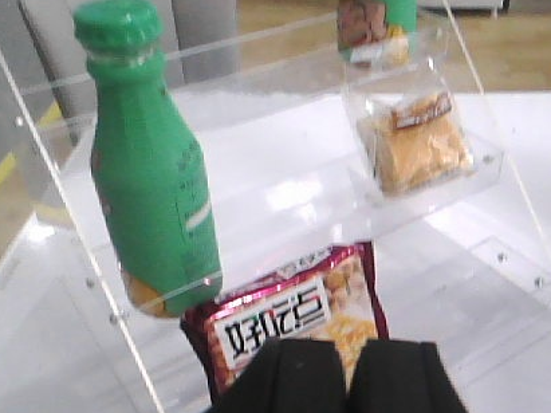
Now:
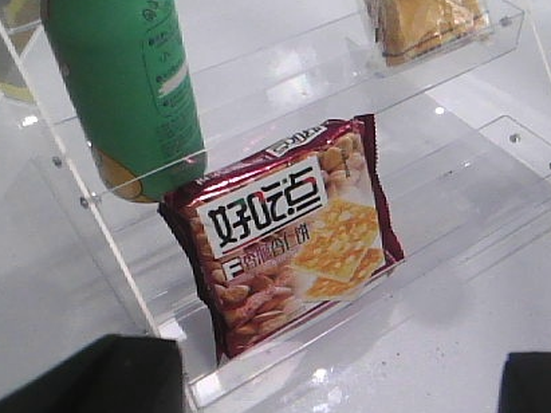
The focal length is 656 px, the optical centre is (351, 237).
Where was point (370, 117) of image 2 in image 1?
[369, 244]
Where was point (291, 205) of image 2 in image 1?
[298, 320]
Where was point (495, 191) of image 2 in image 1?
[485, 306]
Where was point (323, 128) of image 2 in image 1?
[327, 252]
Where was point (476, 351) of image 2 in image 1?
out of view
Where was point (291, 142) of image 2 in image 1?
[299, 265]
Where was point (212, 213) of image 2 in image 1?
[228, 329]
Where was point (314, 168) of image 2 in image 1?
[319, 287]
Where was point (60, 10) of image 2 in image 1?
[108, 160]
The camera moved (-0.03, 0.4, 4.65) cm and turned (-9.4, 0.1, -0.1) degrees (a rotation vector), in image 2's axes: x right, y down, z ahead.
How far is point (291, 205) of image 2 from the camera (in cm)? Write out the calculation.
Match in image 1: (298, 320)
Lens distortion: small
With the camera's turn undone = (298, 320) rotated by (9.4, -0.1, 0.1) degrees = (297, 212)
Shift in y = 212 − 205 = 7 px, too small to triangulate
Depth by eye ≈ 39.5 cm
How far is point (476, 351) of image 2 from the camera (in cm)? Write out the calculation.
Match in image 1: out of view, so can't triangulate
Depth by eye ≈ 44.6 cm
